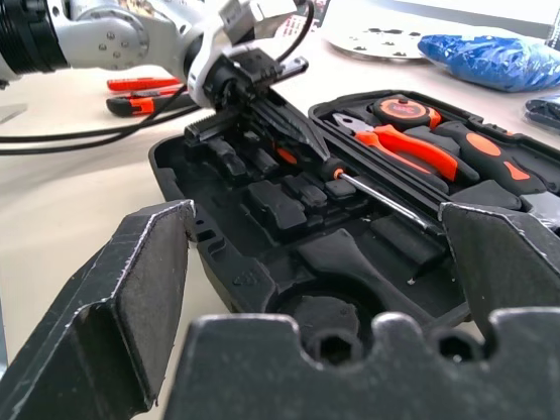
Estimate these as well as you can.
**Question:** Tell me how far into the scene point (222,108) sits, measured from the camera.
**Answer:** 0.320 metres

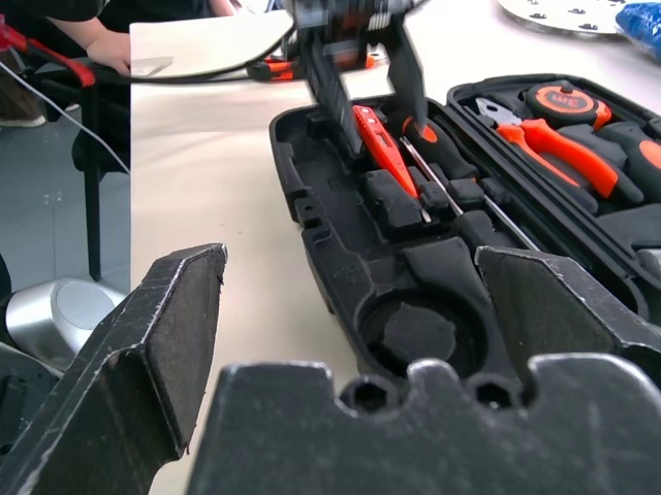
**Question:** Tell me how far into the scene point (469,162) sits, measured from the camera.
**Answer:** 0.279 metres

